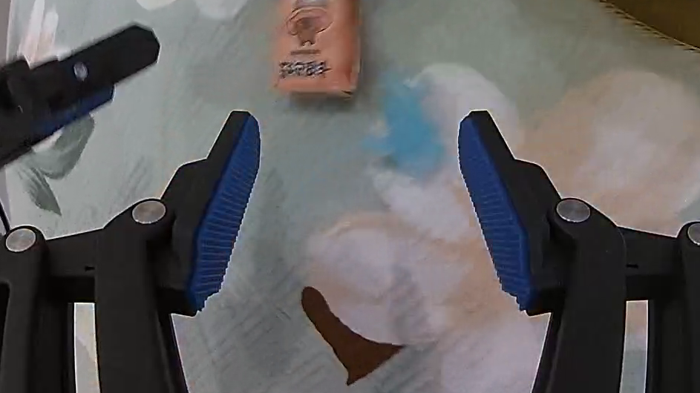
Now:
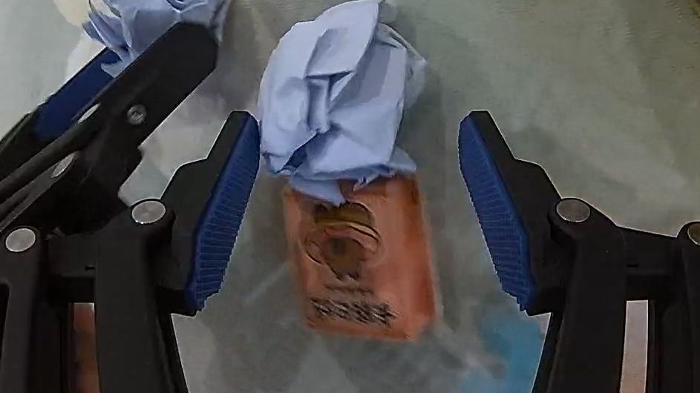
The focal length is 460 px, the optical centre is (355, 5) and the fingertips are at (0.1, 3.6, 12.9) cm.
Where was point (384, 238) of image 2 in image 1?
[334, 15]
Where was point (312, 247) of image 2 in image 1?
[289, 25]
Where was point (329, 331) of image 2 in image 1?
[288, 86]
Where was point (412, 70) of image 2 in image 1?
out of view
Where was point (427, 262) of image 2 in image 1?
[356, 43]
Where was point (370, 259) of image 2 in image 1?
[322, 29]
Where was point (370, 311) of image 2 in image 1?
[315, 66]
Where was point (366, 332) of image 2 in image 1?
[310, 85]
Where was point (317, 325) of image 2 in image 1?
[281, 82]
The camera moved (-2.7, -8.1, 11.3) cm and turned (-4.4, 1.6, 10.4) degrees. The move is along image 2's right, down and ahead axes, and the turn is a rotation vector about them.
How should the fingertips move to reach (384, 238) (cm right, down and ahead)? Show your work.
Same point in image 1: (334, 15)
Lens distortion: too large to triangulate
Estimated depth ≈ 12.5 cm
Right of the camera ≈ 0.9 cm
Down from the camera ≈ 7.0 cm
Offset = (right, down, depth) − fingertips = (0.9, 7.0, 12.5) − (0.1, 3.6, 12.9) = (0.8, 3.4, -0.4) cm
Is that point where the fingertips would close? no
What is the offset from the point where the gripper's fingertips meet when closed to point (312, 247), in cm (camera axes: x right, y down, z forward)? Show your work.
Same point in image 1: (289, 25)
Lens distortion: too large to triangulate
Estimated depth ≈ 13.5 cm
Right of the camera ≈ -1.4 cm
Down from the camera ≈ 7.9 cm
Offset = (right, down, depth) − fingertips = (-1.4, 7.9, 13.5) − (0.1, 3.6, 12.9) = (-1.5, 4.3, 0.6) cm
Is that point where the fingertips would close? no
